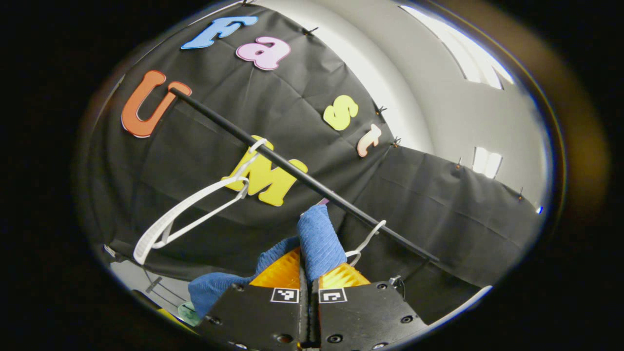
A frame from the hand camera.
Prompt: distance camera the point at 328,196
Use centimeters.
Response: 23.6 cm

Prompt: So how far away from us is the point at 337,65 in this picture in centimeters?
Response: 58.6 cm

Prompt: Measure how far the point at 322,164 and the point at 351,271 are from each other. Use centimeters.
Response: 73.9 cm

Prompt: What depth would a depth sensor at the camera report for the point at 322,164 in centimeters?
Response: 81.3 cm

Prompt: Next: the point at 285,205 or the point at 351,271, which is closer to the camera?
Response: the point at 351,271

